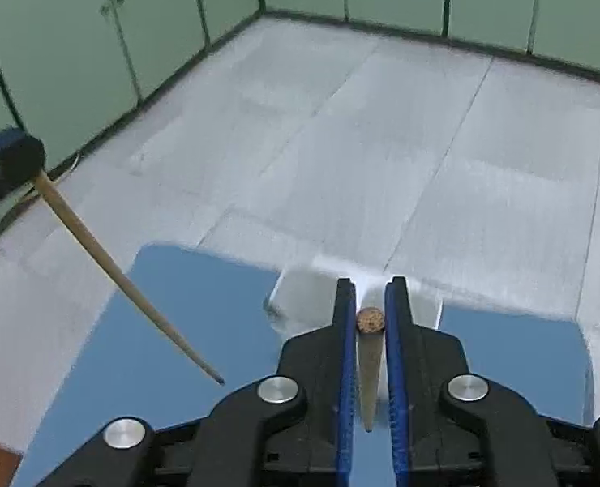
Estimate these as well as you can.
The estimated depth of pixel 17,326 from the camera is 4 ft.
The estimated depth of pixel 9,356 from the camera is 4 ft.
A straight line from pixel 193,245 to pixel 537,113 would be 4 ft long.
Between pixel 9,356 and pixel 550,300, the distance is 5 ft.
